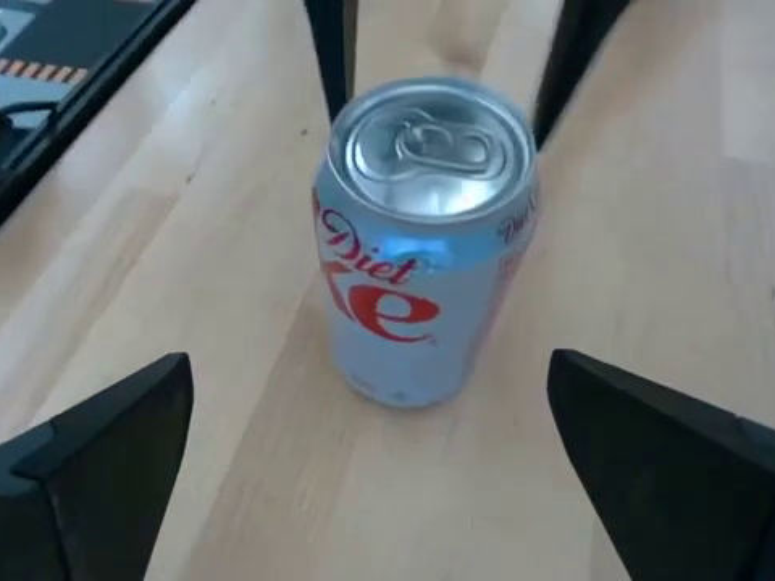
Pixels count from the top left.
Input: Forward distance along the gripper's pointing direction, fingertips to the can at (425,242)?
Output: 30 mm along the approach axis.
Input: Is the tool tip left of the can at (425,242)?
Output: yep
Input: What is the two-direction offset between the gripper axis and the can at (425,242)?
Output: Shift 16 mm to the right and 21 mm up.
